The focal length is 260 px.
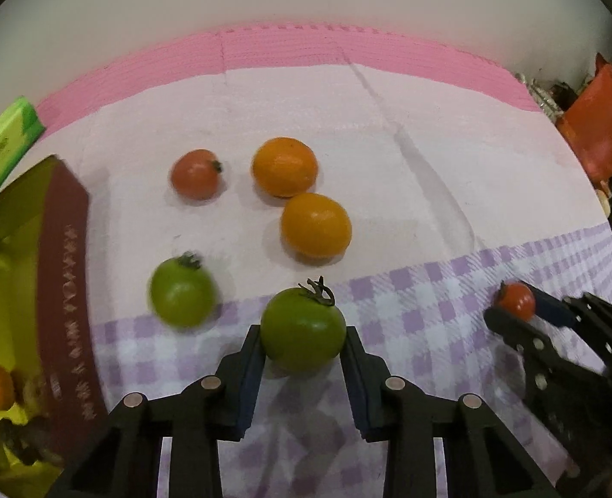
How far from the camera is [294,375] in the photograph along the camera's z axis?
125 mm

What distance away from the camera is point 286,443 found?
4.29 inches

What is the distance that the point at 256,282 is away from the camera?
0.473 ft

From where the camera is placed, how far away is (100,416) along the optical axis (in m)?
0.089

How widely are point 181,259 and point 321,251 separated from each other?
7.1 cm

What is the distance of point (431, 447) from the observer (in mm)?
45

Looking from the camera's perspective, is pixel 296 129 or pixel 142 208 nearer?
pixel 142 208

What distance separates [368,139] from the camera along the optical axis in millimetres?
200

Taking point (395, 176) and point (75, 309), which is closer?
point (75, 309)

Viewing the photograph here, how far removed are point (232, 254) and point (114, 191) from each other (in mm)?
115

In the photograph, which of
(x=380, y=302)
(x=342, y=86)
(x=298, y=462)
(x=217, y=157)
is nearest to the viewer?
(x=298, y=462)

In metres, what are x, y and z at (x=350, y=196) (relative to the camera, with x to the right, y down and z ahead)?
(0.030, -0.036, 0.174)

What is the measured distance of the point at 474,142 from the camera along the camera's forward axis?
0.225 m

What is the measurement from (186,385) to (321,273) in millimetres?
98

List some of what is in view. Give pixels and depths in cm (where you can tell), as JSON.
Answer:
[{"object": "green tomato", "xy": [302, 330], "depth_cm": 9.7}, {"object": "small red tomato", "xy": [195, 173], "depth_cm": 14.4}, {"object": "green tissue pack", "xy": [2, 147]}]

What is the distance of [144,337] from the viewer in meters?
0.122

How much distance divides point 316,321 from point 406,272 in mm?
83

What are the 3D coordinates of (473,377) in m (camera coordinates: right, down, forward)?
(0.109, 0.081, 0.130)
